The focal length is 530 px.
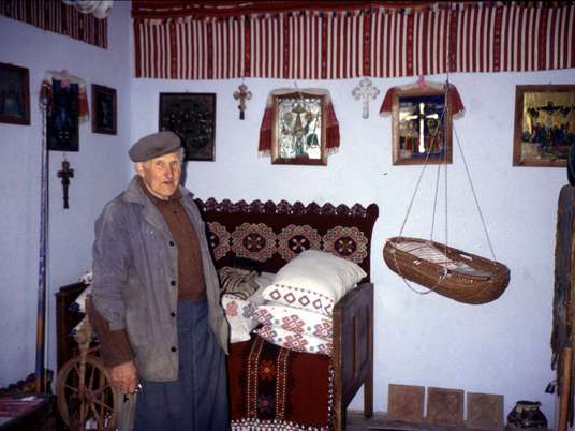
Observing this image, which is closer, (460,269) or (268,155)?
(460,269)

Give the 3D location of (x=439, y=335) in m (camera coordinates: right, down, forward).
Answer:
(1.17, 0.92, 4.13)

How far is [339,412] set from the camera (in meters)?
3.05

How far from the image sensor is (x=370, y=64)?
4084 mm

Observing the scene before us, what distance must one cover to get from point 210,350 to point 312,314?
0.82 m

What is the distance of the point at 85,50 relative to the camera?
12.6ft

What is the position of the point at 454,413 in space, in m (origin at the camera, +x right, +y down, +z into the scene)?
(1.26, 1.49, 4.04)

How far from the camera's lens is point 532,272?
3.95 meters

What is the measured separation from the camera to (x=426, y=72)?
4.00m

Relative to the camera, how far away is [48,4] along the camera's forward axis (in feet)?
11.2

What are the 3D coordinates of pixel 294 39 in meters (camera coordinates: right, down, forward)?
(0.05, -1.39, 4.19)

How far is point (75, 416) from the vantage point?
3292mm

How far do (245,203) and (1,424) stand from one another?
2.40 meters

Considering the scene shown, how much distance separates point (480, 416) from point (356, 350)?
1.27m

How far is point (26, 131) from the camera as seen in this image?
328 centimetres

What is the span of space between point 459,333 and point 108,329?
9.15ft

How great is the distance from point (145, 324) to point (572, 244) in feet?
7.86

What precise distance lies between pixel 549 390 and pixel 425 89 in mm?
2300

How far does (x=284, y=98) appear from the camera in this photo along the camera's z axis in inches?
168
